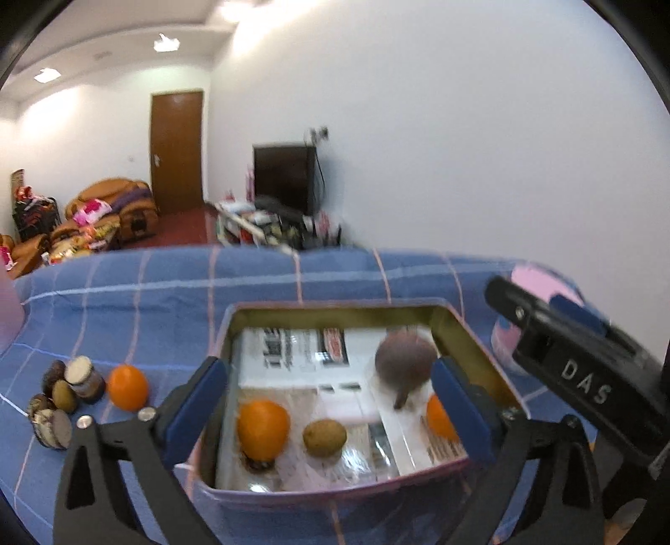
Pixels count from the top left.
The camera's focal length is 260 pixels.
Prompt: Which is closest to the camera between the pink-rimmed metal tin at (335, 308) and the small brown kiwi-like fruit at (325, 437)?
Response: The small brown kiwi-like fruit is closer.

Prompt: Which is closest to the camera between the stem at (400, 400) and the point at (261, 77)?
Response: The stem at (400, 400) is closer.

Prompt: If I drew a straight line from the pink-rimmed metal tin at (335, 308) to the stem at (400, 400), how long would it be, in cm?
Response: Roughly 9.5cm.

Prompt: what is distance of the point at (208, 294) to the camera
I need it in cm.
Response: Approximately 23.7cm.

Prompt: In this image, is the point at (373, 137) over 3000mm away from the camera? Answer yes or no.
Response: no

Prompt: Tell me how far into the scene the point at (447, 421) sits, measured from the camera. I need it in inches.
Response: 5.5in from the camera.

